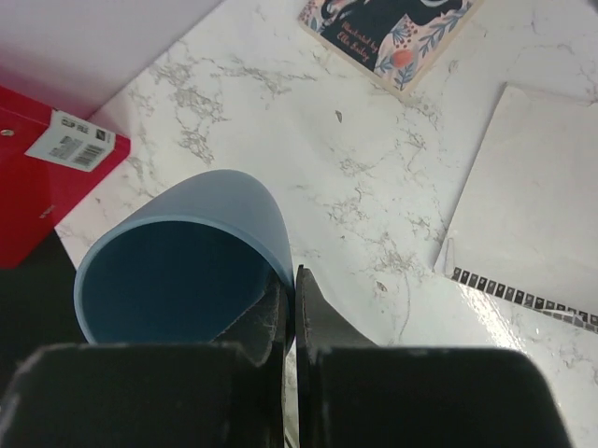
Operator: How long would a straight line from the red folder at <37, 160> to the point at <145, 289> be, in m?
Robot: 0.299 m.
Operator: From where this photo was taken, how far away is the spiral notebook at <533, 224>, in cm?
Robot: 31.6 cm.
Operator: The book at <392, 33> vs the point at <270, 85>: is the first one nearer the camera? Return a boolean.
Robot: True
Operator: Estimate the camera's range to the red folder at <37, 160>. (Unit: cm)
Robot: 36.2 cm.
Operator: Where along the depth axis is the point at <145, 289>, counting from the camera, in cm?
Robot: 15.6 cm.
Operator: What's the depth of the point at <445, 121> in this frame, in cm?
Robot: 33.7 cm.
